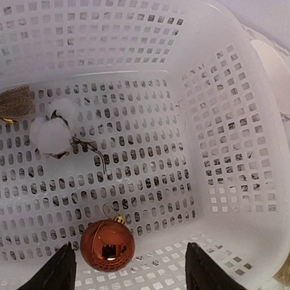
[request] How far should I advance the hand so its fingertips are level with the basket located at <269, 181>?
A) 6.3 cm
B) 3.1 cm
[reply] A)
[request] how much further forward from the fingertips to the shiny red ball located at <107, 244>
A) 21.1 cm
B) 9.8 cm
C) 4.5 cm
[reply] C)
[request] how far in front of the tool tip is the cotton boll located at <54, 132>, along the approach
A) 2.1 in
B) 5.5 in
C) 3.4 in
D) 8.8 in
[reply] C)
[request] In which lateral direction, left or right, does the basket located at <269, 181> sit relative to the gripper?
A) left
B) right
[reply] B)
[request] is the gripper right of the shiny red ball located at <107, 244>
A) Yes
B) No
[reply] A)
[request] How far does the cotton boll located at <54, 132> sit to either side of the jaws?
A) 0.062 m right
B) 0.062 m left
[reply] B)
